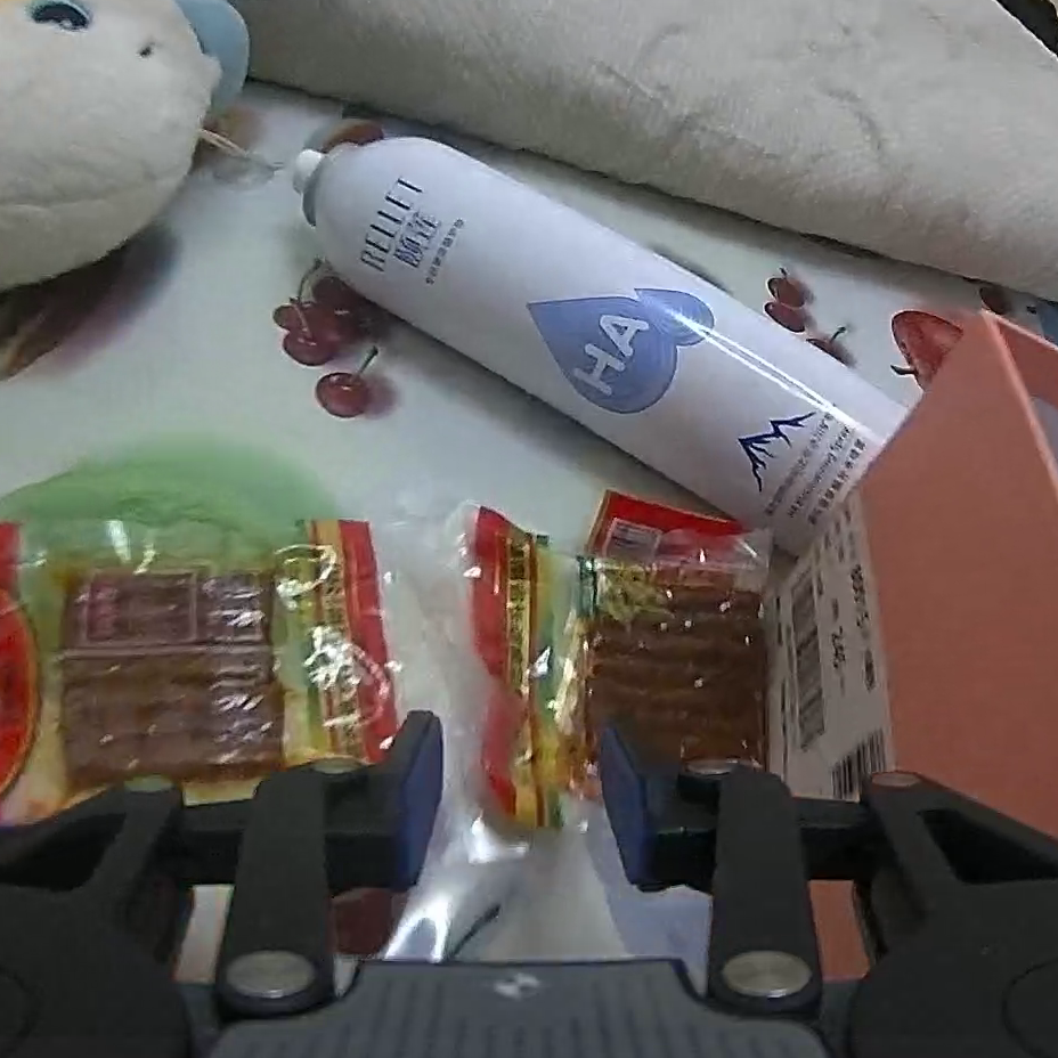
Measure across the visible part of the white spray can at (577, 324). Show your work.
Real span ~ 5.5 cm
Endpoints: (535, 395), (628, 240)
Span in pixels = sqrt((628 - 535)**2 + (395 - 240)**2) = 181 px
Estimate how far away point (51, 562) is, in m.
0.192
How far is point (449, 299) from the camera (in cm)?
24.8
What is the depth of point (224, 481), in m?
0.223
